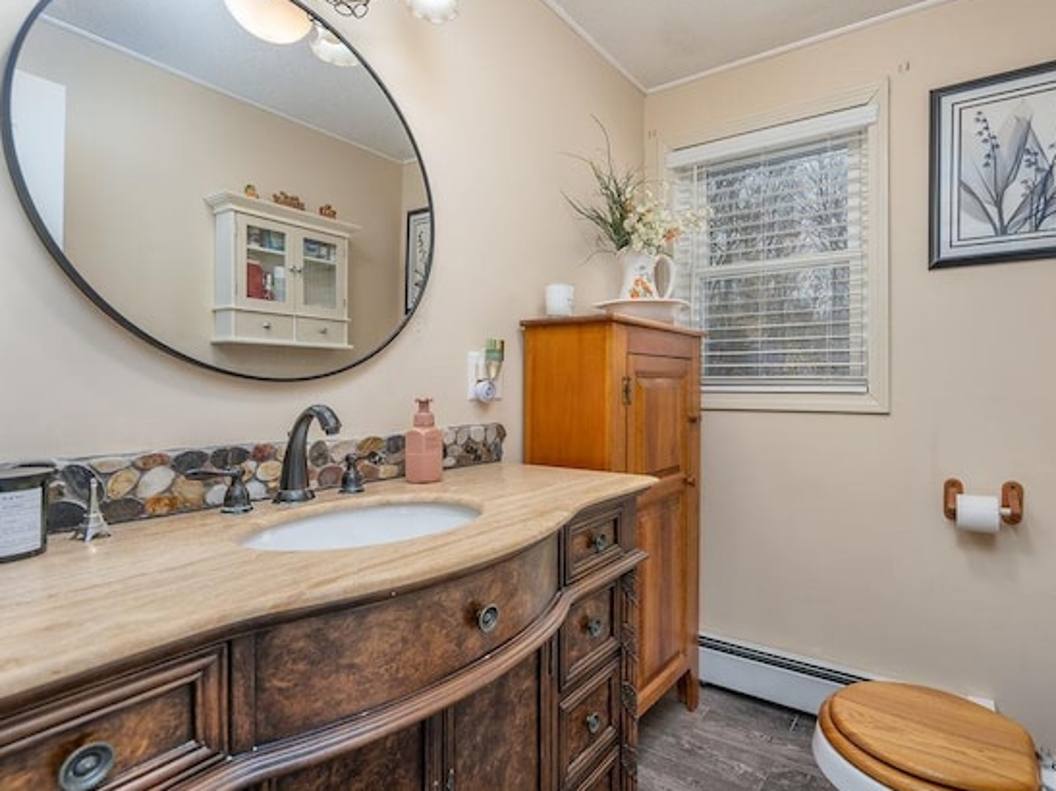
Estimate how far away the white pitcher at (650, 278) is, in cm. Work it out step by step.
Edges: (622, 275), (675, 275)
Real span ≈ 19.1 cm
Span in pixels = 675 − 622 = 53 px
Focal length ≈ 560 px
Distance = focal length × real span / span in pixels = 560 × 19.1 / 53 = 201.8 cm
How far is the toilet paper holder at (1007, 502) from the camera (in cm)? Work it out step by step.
Edges: (943, 499), (1024, 503)
Real span ≈ 25.6 cm
Span in pixels = √((1024 − 943)² + (503 − 499)²) = 81 px
Distance = focal length × real span / span in pixels = 560 × 25.6 / 81 = 177.0 cm
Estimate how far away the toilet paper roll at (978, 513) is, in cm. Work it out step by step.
Edges: (955, 513), (1001, 513)
Real span ≈ 14.3 cm
Span in pixels = 1001 − 955 = 46 px
Distance = focal length × real span / span in pixels = 560 × 14.3 / 46 = 174.1 cm
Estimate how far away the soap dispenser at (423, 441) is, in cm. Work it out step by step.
Edges: (423, 397), (423, 483)
Real span ≈ 20.8 cm
Span in pixels = 483 − 397 = 86 px
Distance = focal length × real span / span in pixels = 560 × 20.8 / 86 = 135.4 cm
